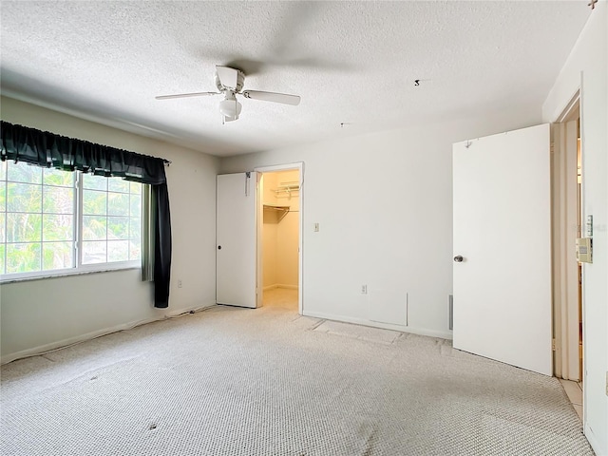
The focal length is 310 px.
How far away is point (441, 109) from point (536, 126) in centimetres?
78

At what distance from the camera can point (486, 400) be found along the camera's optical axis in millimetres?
2061

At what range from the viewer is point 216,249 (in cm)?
484

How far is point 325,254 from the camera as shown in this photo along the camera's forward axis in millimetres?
4047

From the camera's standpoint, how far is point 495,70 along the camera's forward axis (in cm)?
221

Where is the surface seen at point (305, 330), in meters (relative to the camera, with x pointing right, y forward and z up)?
(0.02, 3.55, -1.17)

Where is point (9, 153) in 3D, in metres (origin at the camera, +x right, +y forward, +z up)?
(-2.45, 2.57, 0.62)

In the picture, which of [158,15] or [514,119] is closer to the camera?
[158,15]

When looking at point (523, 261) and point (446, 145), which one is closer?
point (523, 261)

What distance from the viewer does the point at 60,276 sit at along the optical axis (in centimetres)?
300

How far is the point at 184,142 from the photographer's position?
13.5 feet

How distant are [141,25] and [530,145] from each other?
293 centimetres

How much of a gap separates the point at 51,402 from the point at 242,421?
1.32 m

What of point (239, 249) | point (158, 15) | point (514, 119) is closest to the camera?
point (158, 15)

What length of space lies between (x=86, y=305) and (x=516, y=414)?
3.83m

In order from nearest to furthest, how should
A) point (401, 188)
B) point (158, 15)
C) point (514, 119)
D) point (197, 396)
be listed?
point (158, 15) < point (197, 396) < point (514, 119) < point (401, 188)

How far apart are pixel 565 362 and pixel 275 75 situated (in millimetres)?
3119

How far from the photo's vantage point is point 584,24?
1697 millimetres

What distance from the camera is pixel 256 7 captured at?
1577mm

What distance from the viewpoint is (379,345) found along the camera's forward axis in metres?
3.08

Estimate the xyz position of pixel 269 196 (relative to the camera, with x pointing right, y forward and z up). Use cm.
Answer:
(-67, 591, 61)

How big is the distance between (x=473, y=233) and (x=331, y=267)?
174 cm

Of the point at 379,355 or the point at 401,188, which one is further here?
the point at 401,188
